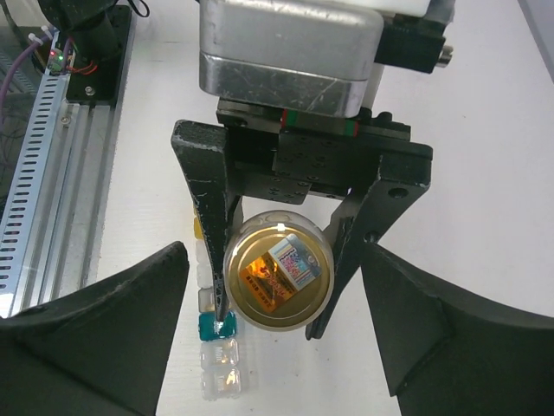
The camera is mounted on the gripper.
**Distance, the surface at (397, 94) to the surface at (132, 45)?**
43.0 centimetres

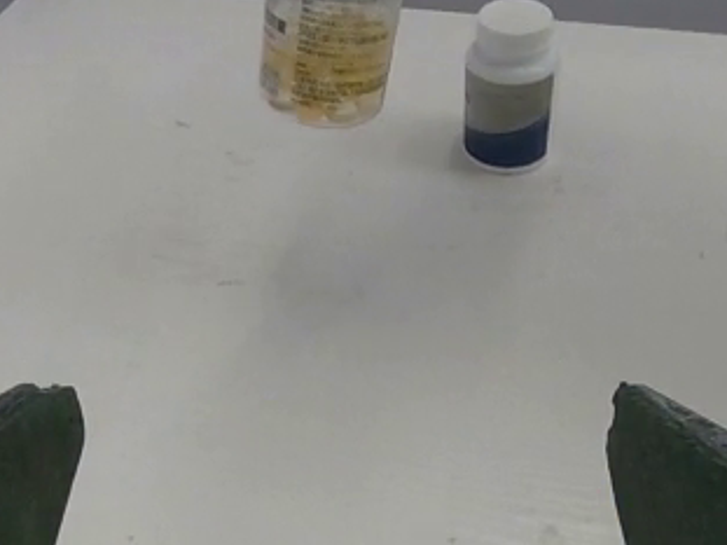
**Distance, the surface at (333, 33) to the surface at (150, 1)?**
41.7 centimetres

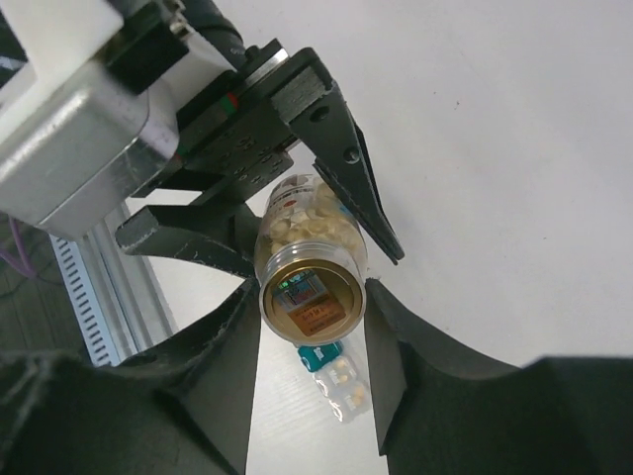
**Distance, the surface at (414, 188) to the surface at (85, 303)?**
43.5 centimetres

